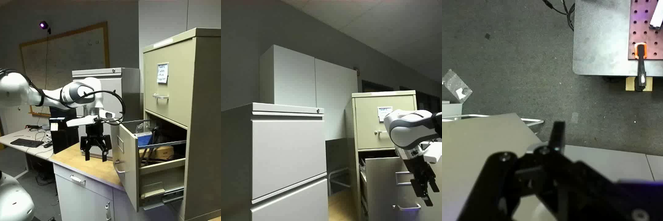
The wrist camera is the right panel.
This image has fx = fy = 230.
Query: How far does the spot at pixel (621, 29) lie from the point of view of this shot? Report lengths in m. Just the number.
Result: 0.66
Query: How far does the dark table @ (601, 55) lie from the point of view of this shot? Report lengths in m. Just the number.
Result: 0.70
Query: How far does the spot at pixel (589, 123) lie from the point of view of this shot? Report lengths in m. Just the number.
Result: 1.53
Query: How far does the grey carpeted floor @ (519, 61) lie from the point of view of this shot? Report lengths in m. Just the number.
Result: 1.71
